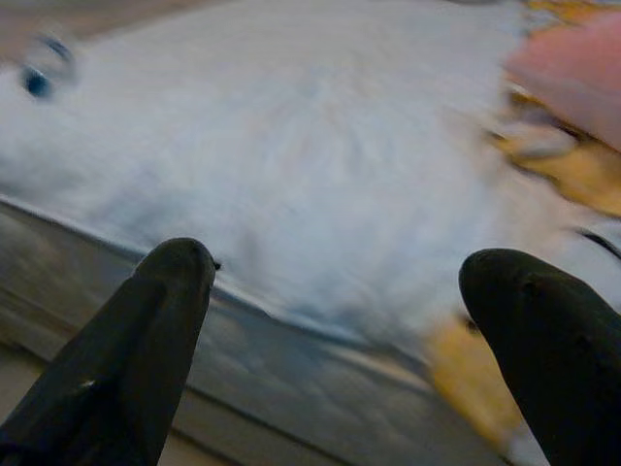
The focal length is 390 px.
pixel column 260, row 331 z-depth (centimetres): 40
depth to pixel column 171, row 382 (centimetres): 7
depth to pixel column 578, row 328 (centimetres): 6
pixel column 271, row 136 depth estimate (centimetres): 51
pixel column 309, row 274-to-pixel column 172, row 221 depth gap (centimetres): 6
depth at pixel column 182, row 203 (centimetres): 43
